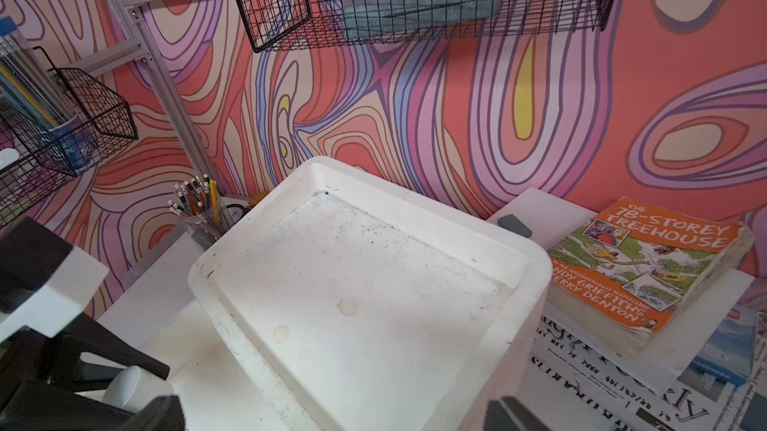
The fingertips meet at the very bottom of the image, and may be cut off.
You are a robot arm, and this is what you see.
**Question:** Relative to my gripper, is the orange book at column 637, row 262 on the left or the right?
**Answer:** right

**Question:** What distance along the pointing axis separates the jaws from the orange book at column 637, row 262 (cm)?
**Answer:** 26.7

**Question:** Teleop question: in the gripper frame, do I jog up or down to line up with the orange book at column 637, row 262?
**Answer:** down

